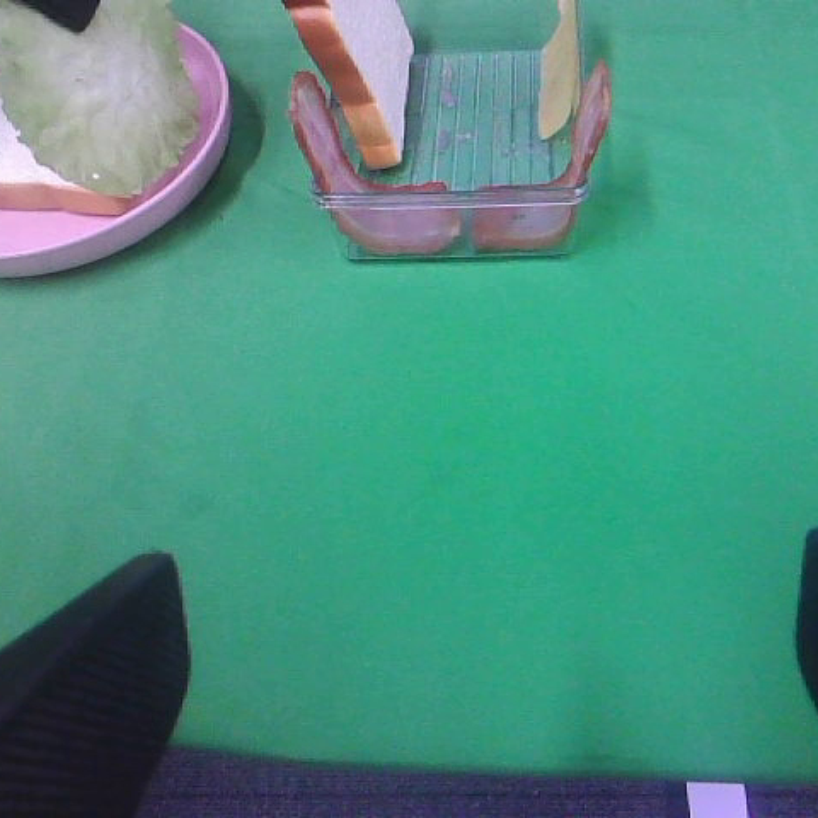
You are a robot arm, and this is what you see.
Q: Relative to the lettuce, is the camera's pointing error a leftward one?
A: No.
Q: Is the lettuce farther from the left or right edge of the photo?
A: Right.
